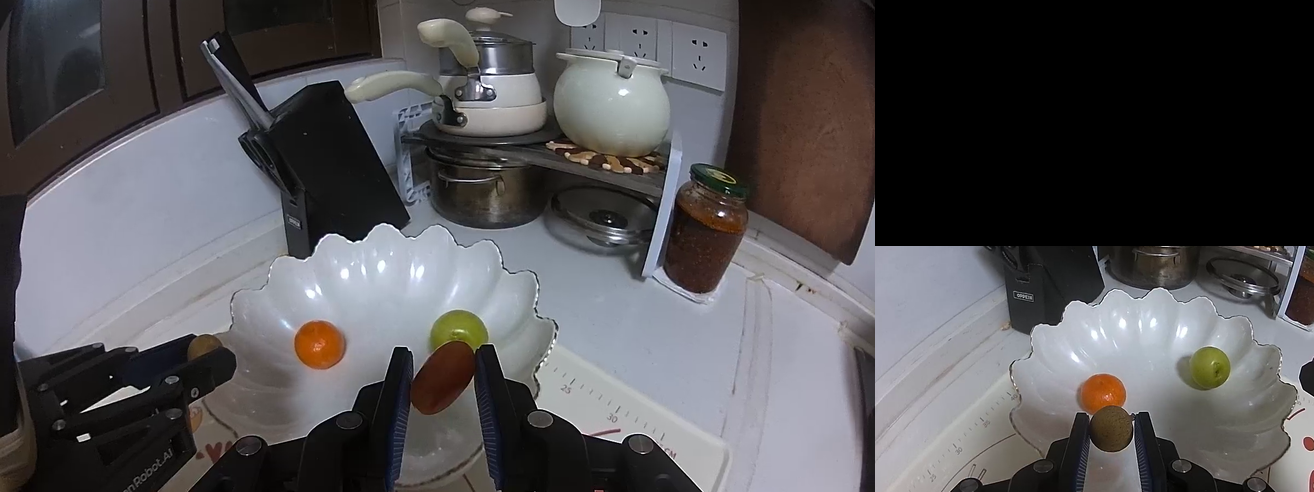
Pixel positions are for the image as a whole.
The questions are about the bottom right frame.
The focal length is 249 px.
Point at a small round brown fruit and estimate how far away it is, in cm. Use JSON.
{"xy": [1112, 428], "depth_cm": 11.1}
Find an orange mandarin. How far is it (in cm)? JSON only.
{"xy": [1103, 392], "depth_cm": 24.5}
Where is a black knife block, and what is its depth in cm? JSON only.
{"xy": [1049, 253], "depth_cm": 29.8}
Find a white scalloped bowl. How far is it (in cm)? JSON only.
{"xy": [1147, 333], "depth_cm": 33.6}
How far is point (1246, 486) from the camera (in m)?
0.063
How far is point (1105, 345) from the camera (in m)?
0.324
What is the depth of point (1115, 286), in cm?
49.5
